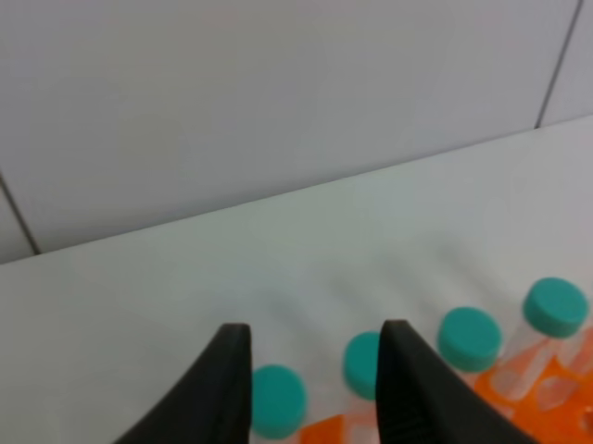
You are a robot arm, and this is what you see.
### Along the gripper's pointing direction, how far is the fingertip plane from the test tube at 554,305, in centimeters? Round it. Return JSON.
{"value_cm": 8}

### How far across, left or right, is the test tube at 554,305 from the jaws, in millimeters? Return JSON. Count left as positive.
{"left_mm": -89}

